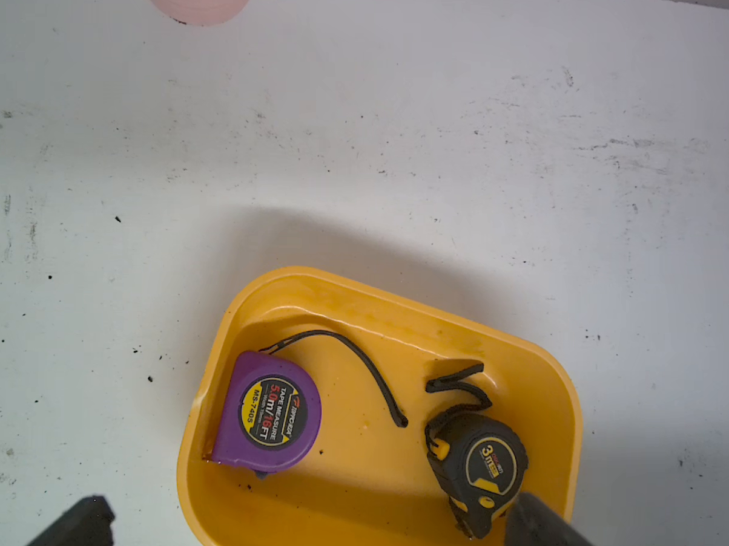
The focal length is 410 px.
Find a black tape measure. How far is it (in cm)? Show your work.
Location: (479, 461)
Edge pixels: (433, 470), (513, 431)
Span in pixels = √((513 − 433)² + (470 − 431)²) = 89 px
Real span ≈ 6.4 cm
Depth = focal length × real span / span in pixels = 410 × 6.4 / 89 = 29.5 cm
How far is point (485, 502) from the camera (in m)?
0.281
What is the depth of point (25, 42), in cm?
31.1
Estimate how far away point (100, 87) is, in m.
0.315
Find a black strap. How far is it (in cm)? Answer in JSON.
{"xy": [313, 332], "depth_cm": 30.4}
